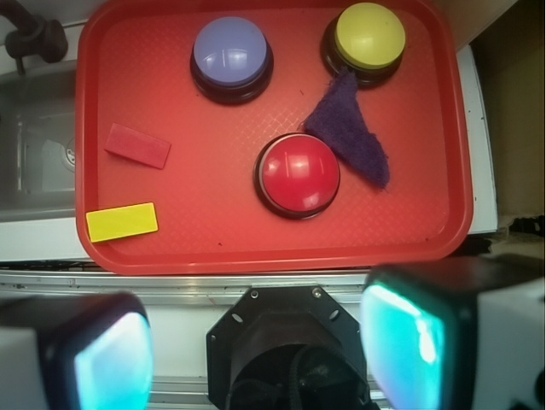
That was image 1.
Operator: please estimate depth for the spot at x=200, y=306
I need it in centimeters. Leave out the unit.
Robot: 28.3
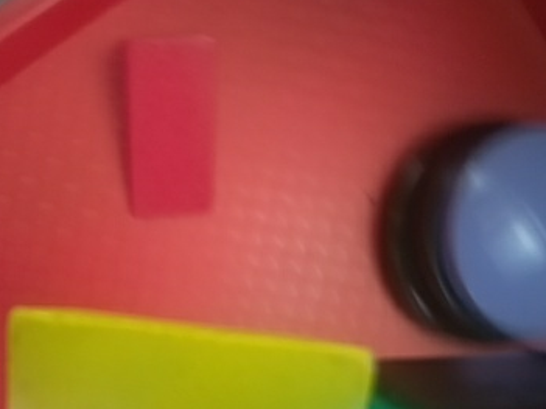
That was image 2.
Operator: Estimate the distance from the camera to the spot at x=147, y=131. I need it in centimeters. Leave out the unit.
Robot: 17.7
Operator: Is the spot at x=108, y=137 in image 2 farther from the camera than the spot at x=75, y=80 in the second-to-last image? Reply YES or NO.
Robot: NO.
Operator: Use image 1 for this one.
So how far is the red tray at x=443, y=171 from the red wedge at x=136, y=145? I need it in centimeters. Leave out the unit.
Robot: 32.6
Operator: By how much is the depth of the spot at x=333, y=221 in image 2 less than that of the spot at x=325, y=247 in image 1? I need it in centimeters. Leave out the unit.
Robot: 9.1
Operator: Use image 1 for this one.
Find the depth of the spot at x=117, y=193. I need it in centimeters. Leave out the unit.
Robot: 29.1
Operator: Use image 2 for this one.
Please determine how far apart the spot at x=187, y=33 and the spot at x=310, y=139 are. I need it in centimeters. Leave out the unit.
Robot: 5.9
